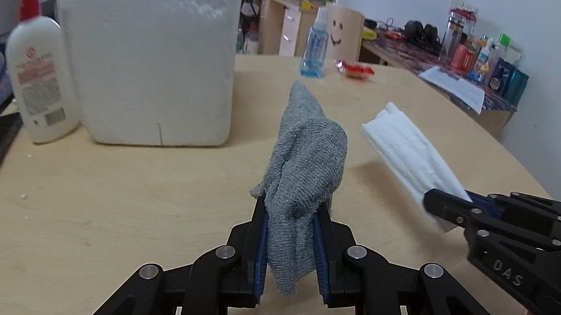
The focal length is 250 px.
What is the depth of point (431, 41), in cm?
105.1
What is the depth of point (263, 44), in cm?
249.0
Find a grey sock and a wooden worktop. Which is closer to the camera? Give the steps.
Grey sock: at (304, 173), depth ≈ 10.0 cm
Wooden worktop: at (122, 222), depth ≈ 15.9 cm
Comparison: 10.0 < 15.9
Closer to the camera: grey sock
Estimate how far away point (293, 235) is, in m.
0.094
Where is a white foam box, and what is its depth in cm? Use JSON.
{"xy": [151, 61], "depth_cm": 18.4}
